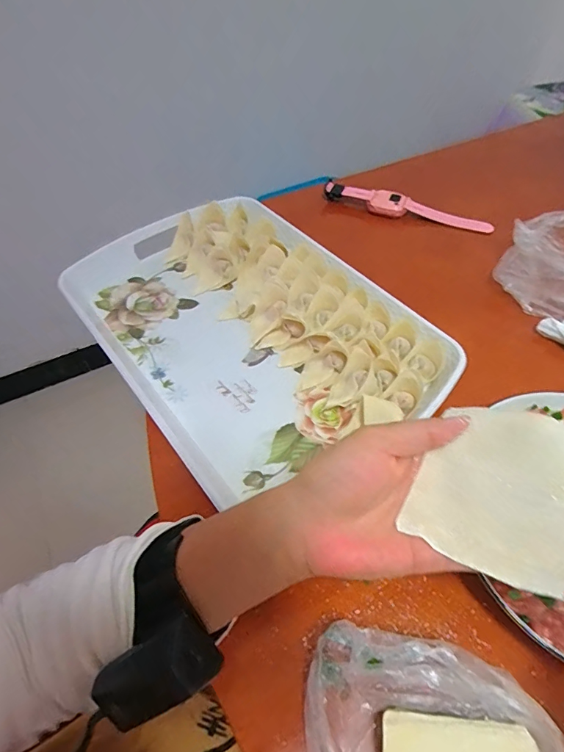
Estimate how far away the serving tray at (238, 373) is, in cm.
41.6
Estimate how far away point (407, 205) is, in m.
0.539
